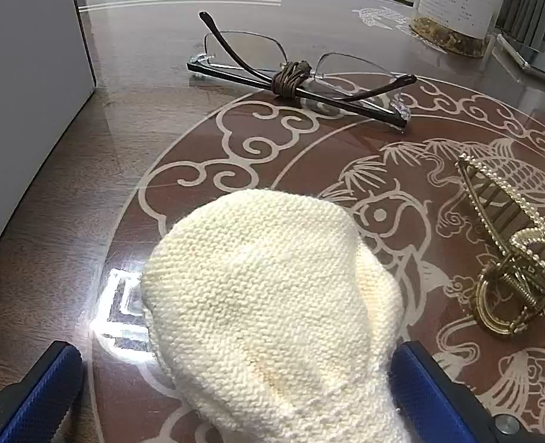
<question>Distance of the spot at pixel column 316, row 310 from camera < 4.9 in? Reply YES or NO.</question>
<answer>YES</answer>
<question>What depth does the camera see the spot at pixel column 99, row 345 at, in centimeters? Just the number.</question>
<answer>11.0</answer>
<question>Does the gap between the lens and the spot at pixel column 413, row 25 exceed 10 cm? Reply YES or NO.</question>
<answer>YES</answer>
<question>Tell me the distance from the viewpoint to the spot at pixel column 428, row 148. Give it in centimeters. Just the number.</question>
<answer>18.9</answer>
